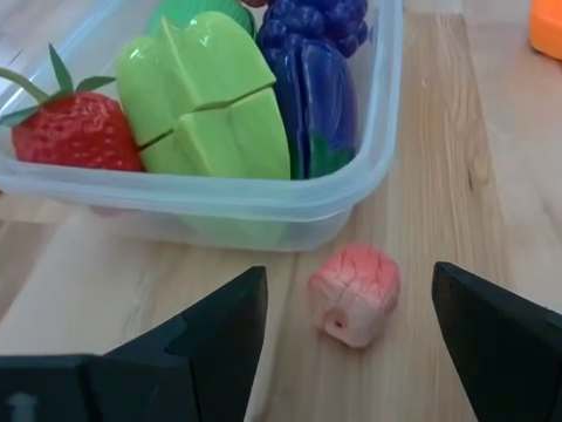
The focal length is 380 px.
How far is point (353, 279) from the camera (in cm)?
10.8
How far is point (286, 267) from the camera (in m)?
0.138
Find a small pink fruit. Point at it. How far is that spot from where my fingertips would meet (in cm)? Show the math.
Where the fingertips would meet: at (348, 281), depth ≈ 11.0 cm
Small pink fruit: at (354, 285), depth ≈ 10.8 cm
Forward = object depth - fingertip depth = 10.8 - 11.0 = -0.2 cm
Right of the fingertips ≈ 0.2 cm
Down from the fingertips ≈ 0.1 cm
Distance = sqrt(forward^2 + right^2 + down^2) = sqrt((-0.2)^2 + 0.2^2 + 0.1^2) = 0.3 cm
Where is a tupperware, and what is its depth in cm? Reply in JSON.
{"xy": [211, 211], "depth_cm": 9.7}
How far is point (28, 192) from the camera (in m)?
0.100
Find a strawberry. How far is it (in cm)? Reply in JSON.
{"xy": [70, 133], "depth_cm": 10.4}
